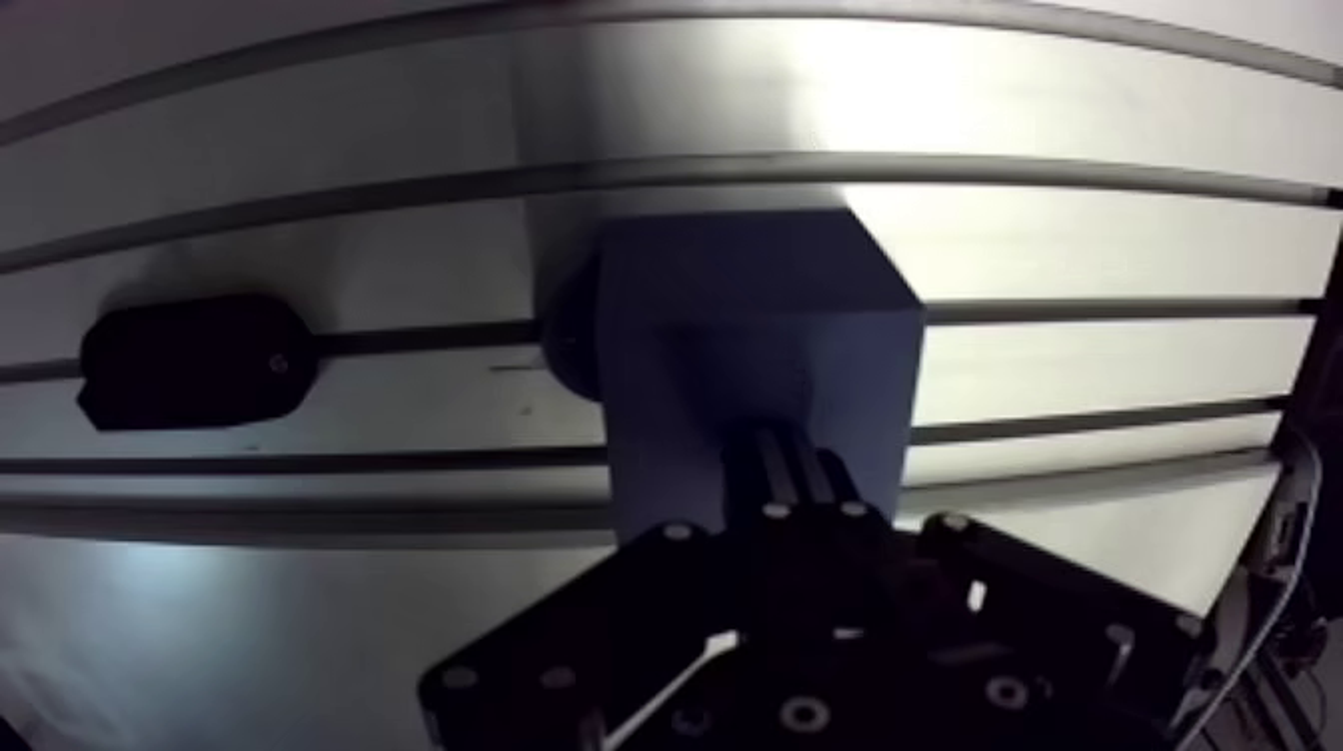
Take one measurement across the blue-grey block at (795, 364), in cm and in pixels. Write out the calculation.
Physical span ≈ 7.3 cm
Opposite edges: (601, 382), (917, 353)
Span in the image = √((917 - 601)² + (382 - 353)²) = 317 px
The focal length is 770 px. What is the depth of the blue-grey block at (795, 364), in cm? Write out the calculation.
Depth = focal length × physical span / span in the image = 770 × 7.3 / 317 = 17.7 cm
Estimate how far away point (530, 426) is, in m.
0.263
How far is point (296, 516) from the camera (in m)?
0.286
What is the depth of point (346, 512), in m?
0.286
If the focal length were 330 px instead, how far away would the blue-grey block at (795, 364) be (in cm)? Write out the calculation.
Depth = focal length × physical span / span in the image = 330 × 7.3 / 317 = 7.6 cm
